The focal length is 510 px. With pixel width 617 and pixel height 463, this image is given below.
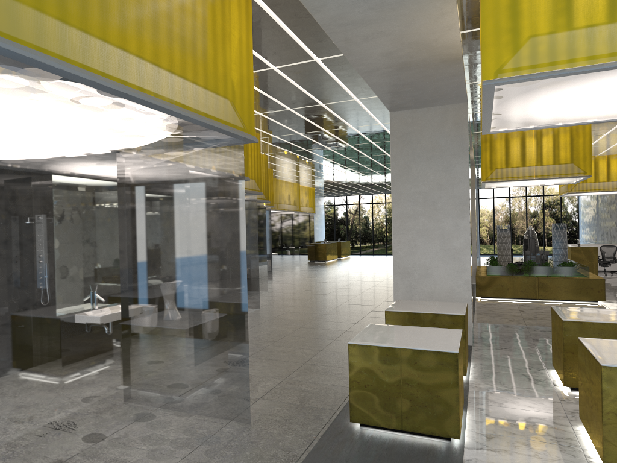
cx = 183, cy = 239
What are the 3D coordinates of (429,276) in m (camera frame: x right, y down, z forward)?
(5.62, 0.85, 11.76)

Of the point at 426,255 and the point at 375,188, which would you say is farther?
the point at 375,188

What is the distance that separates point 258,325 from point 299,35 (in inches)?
324

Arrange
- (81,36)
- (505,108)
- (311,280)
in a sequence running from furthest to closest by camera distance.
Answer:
(311,280) > (505,108) > (81,36)

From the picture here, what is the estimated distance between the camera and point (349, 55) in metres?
8.07

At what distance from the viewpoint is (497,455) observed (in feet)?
19.4

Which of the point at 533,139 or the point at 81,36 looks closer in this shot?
the point at 81,36

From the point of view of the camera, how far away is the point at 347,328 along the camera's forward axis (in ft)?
44.9

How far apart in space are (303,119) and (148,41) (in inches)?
442

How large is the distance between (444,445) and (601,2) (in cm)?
501

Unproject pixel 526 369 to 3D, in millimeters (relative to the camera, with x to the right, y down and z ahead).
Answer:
(6255, 2380, 9381)

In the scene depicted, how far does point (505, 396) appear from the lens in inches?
313

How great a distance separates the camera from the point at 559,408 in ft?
24.2

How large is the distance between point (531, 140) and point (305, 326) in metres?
10.6

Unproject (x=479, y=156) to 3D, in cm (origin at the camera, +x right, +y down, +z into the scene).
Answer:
(1394, -390, 2421)

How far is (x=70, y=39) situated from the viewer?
388 cm

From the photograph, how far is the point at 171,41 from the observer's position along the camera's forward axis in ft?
16.9

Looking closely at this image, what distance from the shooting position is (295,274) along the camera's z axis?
99.7 feet

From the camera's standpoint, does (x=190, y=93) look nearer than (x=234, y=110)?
Yes

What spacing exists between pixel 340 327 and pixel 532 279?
8708 millimetres

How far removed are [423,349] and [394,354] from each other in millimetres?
339

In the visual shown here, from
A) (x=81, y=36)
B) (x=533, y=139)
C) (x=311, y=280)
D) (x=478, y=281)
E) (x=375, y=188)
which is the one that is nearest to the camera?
(x=81, y=36)

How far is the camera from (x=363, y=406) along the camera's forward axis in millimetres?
6690
